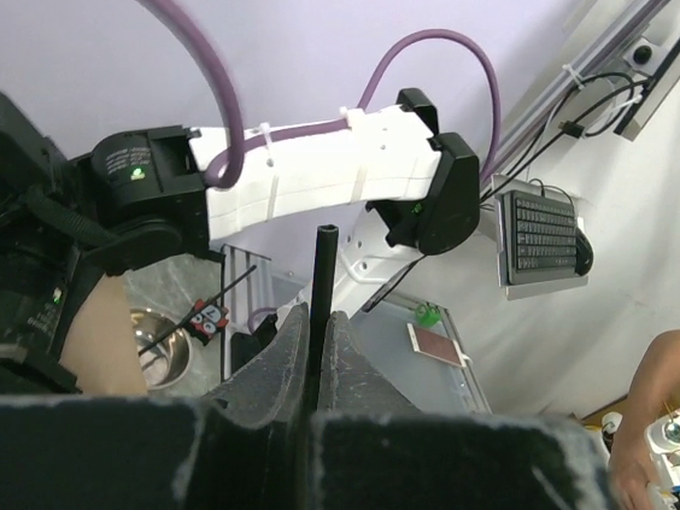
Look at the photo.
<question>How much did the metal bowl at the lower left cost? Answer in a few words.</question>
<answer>Can't tell from the photo.</answer>
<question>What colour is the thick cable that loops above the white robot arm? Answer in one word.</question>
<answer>Purple</answer>
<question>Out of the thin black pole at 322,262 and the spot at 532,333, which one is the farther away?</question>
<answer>The spot at 532,333</answer>
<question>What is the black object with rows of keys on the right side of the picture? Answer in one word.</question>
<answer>Keyboard</answer>
